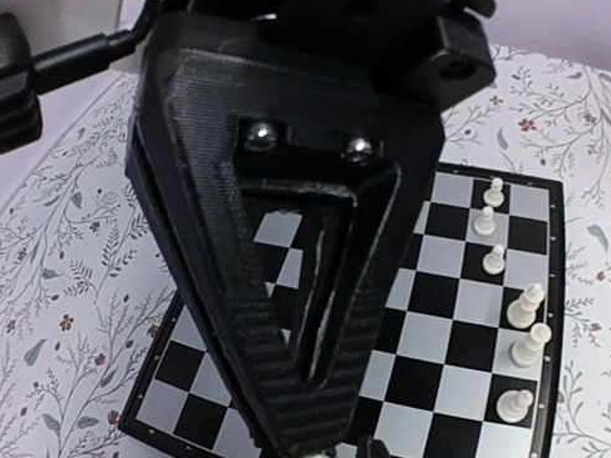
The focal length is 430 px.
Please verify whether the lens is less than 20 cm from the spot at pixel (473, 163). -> nope
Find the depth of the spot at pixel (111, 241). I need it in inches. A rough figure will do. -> 15 in
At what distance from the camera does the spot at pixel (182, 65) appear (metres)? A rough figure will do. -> 0.06 m
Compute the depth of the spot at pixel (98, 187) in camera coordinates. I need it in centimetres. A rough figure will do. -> 44 cm
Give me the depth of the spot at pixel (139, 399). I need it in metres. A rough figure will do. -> 0.28 m
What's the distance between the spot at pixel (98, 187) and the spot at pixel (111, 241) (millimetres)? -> 89 mm
